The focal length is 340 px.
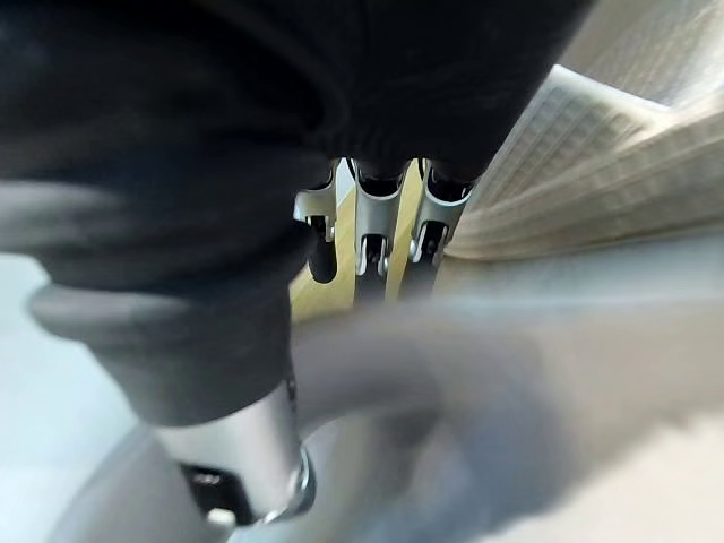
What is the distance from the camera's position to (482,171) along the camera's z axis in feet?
0.304

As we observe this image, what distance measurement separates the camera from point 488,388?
0.136 meters

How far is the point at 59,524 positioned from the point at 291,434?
0.198 m

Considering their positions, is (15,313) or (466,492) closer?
(466,492)

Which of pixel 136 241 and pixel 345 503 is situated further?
pixel 345 503

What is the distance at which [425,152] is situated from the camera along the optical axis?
79mm

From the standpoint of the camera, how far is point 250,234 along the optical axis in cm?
5.5

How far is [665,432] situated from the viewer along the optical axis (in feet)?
0.349

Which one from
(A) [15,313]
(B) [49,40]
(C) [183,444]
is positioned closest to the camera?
(B) [49,40]

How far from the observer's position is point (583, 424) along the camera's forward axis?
0.383 feet

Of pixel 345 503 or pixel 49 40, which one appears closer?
pixel 49 40

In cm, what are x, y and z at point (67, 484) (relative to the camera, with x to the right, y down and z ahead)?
(-15.5, 10.7, 18.2)

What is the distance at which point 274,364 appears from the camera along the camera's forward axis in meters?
0.064

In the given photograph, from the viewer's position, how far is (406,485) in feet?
0.447

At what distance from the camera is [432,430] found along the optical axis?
0.140 meters

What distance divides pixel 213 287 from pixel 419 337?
11.1cm

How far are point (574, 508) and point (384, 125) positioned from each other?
132 millimetres

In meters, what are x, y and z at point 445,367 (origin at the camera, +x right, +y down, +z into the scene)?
(0.039, 0.034, 0.144)

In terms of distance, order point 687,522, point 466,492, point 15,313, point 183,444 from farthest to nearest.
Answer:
point 15,313 → point 466,492 → point 687,522 → point 183,444

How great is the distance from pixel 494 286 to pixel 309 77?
13.0 centimetres

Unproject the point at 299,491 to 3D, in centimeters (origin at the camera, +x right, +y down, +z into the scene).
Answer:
(-1.2, 4.7, 7.9)

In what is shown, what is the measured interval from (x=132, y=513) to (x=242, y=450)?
14.9 centimetres

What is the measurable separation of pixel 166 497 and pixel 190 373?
0.489ft
